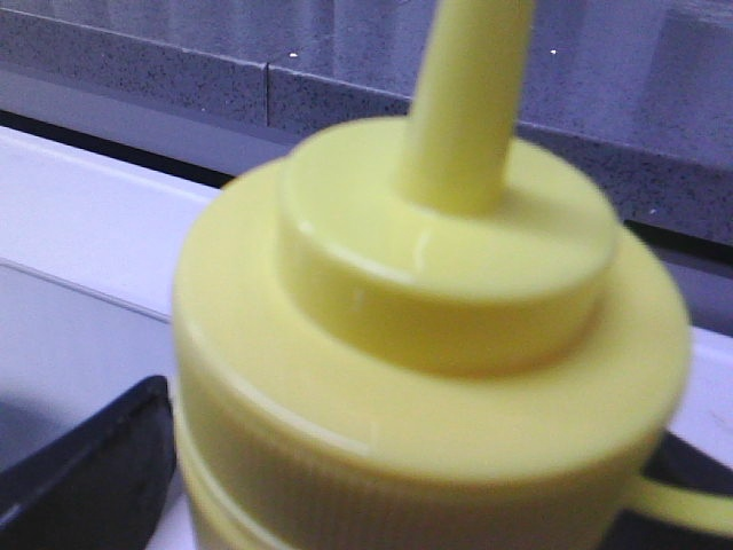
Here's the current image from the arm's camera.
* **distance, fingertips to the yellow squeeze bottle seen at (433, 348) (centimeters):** 6.5
